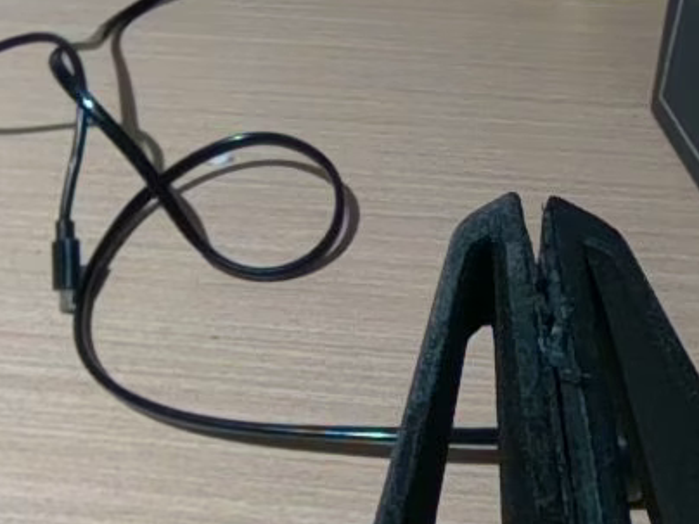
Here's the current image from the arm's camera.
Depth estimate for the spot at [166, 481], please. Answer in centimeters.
Approx. 28.8 cm.

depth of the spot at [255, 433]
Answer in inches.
Approx. 11.7 in.

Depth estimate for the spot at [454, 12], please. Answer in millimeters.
Approx. 456 mm.

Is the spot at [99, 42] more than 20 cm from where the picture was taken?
Yep.

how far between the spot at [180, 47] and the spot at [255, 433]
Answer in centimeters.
Approx. 20.3 cm.

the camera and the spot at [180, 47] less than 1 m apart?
Yep.

